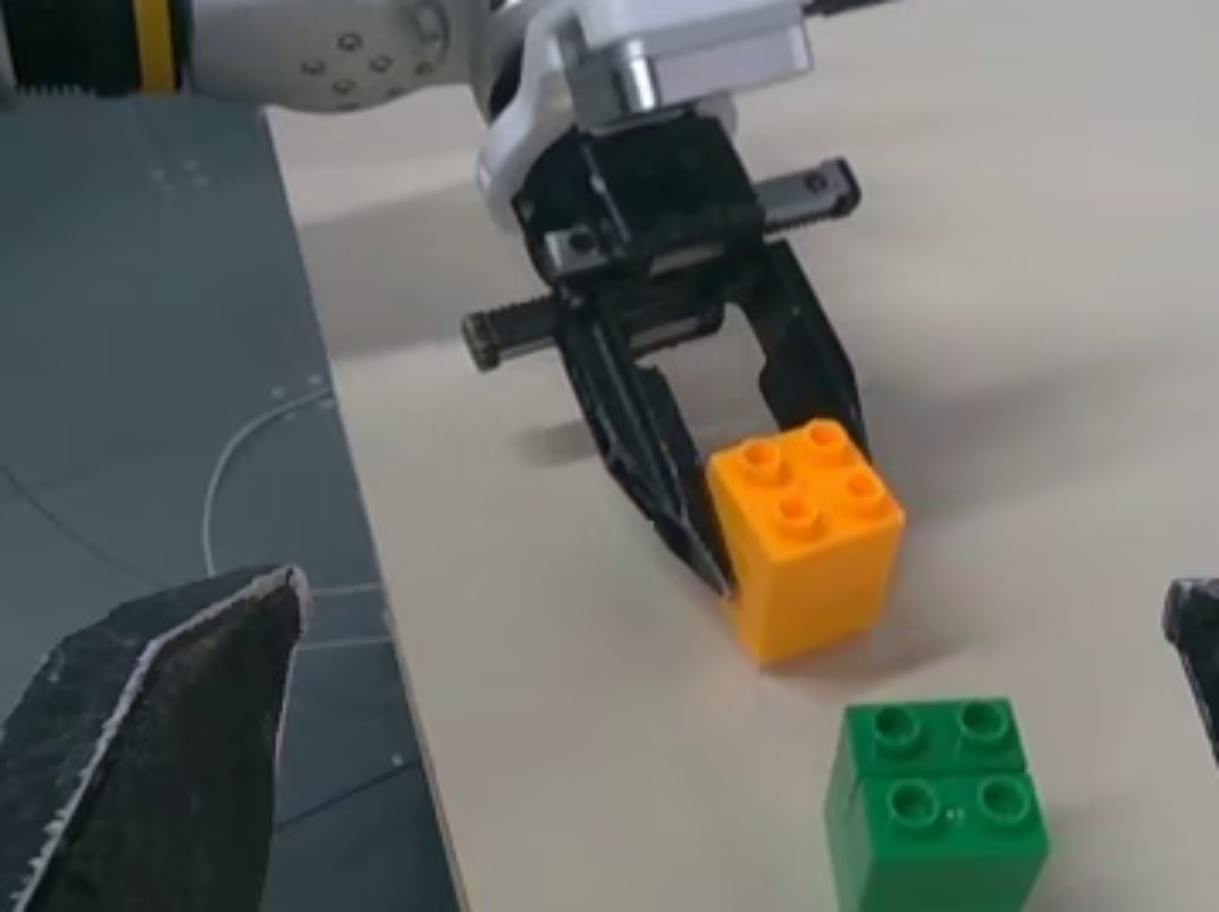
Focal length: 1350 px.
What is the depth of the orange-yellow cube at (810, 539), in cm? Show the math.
True size ~ 4.6 cm
Edge pixels: (783, 438), (839, 642)
Size in the image = sqrt((839 - 783)**2 + (642 - 438)**2) = 212 px
Distance from the camera = focal length * true size / size in the image = 1350 * 4.6 / 212 = 29.3 cm
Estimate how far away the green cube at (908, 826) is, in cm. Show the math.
True size ~ 3.9 cm
Edge pixels: (829, 829), (1043, 822)
Size in the image = sqrt((1043 - 829)**2 + (829 - 822)**2) = 214 px
Distance from the camera = focal length * true size / size in the image = 1350 * 3.9 / 214 = 24.6 cm
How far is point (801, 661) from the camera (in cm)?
29.4
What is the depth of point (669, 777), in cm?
27.4
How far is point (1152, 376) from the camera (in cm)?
35.7
